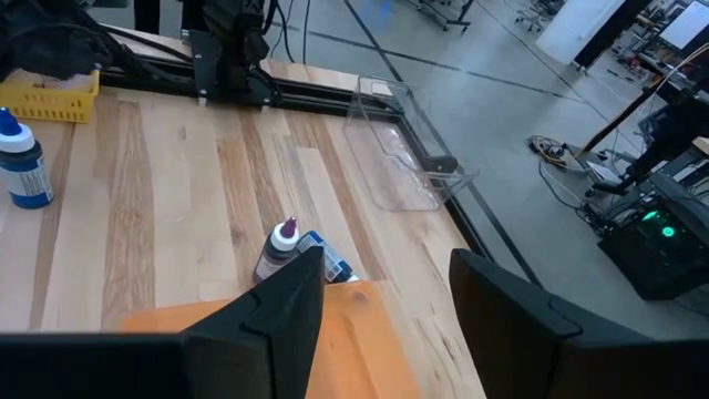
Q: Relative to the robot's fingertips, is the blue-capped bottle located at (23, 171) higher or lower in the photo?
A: higher
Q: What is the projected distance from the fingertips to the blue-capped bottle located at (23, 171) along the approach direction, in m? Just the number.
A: 0.240
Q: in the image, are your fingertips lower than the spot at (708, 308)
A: no
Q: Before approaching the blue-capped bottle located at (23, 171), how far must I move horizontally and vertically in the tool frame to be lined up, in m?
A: left: 0.336; down: 0.039
